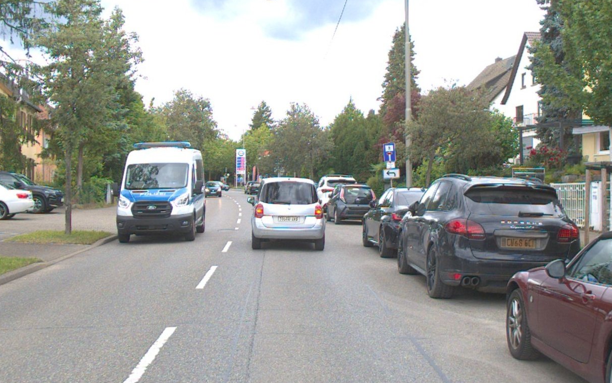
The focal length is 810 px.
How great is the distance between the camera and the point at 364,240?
21828 mm

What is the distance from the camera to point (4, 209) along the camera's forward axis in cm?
2878

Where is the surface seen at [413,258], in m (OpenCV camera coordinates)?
(1.76, 1.04, 13.24)

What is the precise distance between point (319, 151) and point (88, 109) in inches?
1790

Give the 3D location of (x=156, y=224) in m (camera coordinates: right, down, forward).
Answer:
(-3.89, 0.81, 21.13)

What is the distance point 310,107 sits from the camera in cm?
7717

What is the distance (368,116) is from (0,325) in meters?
63.6

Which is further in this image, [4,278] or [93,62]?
[93,62]

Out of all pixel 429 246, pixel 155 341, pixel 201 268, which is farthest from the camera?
pixel 201 268

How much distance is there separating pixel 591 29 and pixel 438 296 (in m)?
5.20

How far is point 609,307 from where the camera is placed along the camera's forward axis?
217 inches

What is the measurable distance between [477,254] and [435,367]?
3796 mm

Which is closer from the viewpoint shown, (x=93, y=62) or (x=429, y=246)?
(x=429, y=246)

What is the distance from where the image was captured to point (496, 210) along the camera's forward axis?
36.3 ft

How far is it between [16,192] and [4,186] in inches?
20.5

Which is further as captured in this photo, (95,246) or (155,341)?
(95,246)

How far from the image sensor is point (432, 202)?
1248 centimetres

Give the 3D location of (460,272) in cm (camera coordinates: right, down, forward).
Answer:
(194, 96, 1021)

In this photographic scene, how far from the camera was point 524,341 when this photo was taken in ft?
24.3

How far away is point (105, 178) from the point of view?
176 ft

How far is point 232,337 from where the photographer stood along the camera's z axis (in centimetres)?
795

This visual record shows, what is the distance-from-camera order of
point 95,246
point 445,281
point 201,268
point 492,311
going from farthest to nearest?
point 95,246 → point 201,268 → point 445,281 → point 492,311

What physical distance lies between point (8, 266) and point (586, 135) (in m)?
31.0
